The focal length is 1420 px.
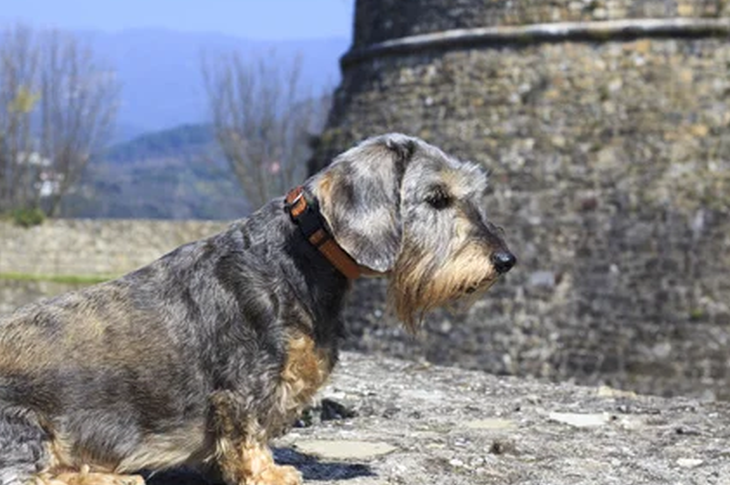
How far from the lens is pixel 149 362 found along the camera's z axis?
11.8 feet

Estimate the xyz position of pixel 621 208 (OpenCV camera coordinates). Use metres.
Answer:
(2.47, -0.33, 13.68)

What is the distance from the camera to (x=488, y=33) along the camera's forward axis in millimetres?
14174

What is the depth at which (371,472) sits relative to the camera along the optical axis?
4113 millimetres

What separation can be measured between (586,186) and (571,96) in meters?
0.90

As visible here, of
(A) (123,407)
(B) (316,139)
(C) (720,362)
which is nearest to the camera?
(A) (123,407)

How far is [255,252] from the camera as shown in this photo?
3.74 metres

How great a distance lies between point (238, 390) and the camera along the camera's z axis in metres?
3.61

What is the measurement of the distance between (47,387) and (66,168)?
51320 mm

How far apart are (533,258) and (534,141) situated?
1160 millimetres

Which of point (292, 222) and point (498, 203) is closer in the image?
point (292, 222)

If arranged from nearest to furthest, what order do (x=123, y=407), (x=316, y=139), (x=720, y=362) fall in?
(x=123, y=407) < (x=720, y=362) < (x=316, y=139)

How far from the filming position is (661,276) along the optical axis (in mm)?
13502

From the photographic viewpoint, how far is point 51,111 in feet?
180

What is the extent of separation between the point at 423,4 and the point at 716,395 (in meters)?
5.02

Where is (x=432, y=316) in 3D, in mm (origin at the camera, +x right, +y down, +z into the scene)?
(671, 731, 14064)

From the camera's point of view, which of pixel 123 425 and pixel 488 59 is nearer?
pixel 123 425

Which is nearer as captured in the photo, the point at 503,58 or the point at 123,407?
the point at 123,407

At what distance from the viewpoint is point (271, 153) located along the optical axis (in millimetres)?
54514

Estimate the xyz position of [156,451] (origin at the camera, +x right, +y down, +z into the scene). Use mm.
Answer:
(-534, 536, 3628)

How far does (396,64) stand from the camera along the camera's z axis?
15.2 m

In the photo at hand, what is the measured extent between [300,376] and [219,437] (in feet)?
0.86

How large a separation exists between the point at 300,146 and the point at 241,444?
49919 millimetres
